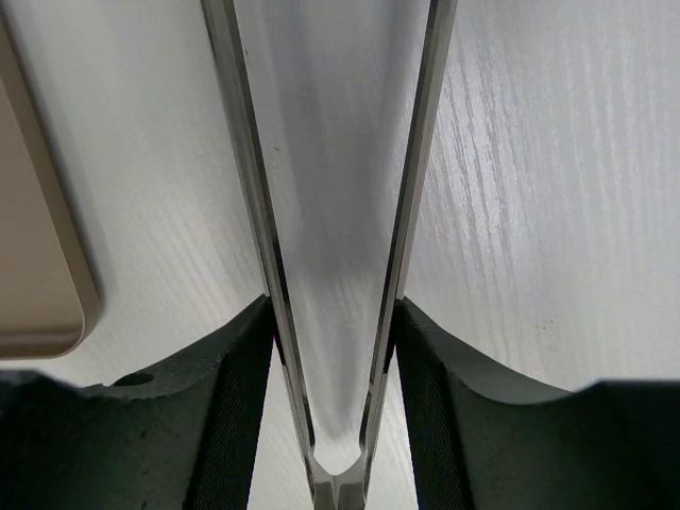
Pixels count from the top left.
- Report the point-to-point distance between the spot at [273, 441] and the spot at [311, 448]. [cm]
- 1.8 centimeters
- how far away is the spot at [70, 310] from the camera in this shot
[cm]
- 16.8 centimeters
- How much distance separates the camera from the spot at [604, 369]? [cm]
- 17.3 centimeters
- how much further is the spot at [311, 448] than the spot at [524, 198] from the cam
[cm]
- 5.2 centimeters
- Which one is more in the foreground, the spot at [273, 441] or the spot at [77, 143]?
- the spot at [77, 143]
